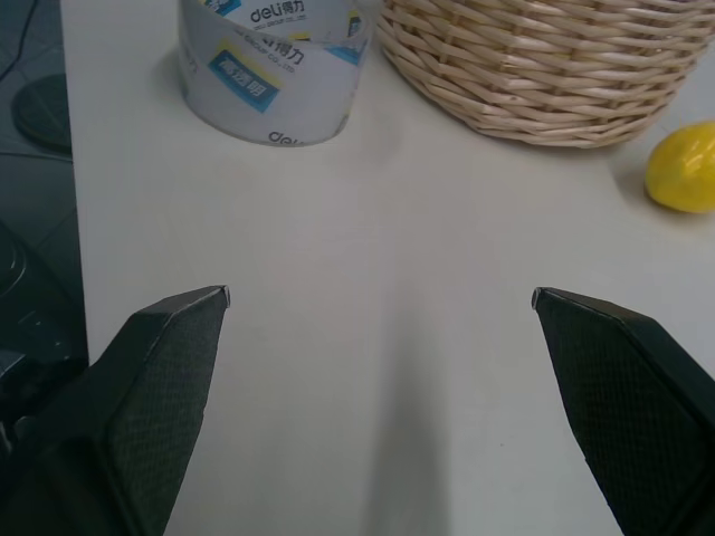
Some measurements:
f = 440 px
<question>Report the depth value at the spot at column 342, row 299. (in m) Leave out the unit.</question>
<answer>0.157</answer>
<question>hey which is further back, the spot at column 650, row 327 or the spot at column 642, row 235</question>
<answer>spot at column 642, row 235</answer>
<question>What is the depth value of the spot at column 425, row 143? (in m) Leave out the unit.</question>
<answer>0.232</answer>
